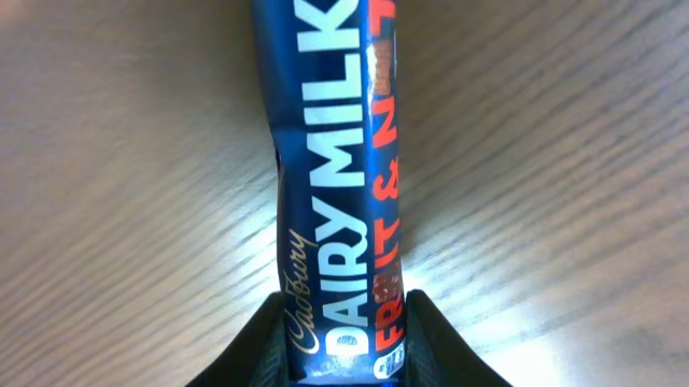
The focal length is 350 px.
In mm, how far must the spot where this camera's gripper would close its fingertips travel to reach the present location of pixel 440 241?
39

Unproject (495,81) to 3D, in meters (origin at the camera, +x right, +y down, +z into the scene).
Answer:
(0.039, -0.028, 0.087)

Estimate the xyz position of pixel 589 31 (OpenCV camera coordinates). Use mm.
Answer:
(58, -38, 81)

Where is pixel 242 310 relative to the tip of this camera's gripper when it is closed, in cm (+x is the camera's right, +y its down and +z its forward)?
(-3.6, 0.8, 3.2)

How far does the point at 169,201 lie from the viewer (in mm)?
108

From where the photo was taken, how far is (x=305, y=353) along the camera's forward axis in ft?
0.25

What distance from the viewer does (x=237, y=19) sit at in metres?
0.08

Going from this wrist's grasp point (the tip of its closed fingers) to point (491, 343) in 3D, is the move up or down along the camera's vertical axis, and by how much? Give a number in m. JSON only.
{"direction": "down", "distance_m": 0.020}

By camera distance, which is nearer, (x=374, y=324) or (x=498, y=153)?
(x=374, y=324)

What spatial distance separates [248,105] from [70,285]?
0.10m

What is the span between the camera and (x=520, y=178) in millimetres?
98

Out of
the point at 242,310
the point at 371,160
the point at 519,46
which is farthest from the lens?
the point at 242,310

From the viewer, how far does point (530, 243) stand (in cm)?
10.7

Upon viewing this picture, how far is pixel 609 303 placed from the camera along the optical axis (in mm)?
115

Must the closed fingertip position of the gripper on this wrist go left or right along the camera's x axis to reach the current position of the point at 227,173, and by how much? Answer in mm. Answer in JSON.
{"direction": "left", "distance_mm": 33}

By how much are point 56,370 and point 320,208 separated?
164mm

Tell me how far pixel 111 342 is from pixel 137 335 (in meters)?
0.01

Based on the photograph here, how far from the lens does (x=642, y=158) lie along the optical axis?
0.09 m

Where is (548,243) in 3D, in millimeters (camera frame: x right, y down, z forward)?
(64, 16, 107)

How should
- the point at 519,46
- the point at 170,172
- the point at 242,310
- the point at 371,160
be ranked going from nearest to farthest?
the point at 371,160 → the point at 519,46 → the point at 170,172 → the point at 242,310

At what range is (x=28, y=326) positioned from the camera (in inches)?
5.40

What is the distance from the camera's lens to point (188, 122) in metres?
0.10

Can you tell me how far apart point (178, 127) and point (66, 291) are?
8.4cm

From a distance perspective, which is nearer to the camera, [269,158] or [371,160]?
[371,160]

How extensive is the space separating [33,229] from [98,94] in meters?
0.06

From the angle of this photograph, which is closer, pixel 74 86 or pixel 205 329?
pixel 74 86

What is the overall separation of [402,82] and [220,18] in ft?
0.15
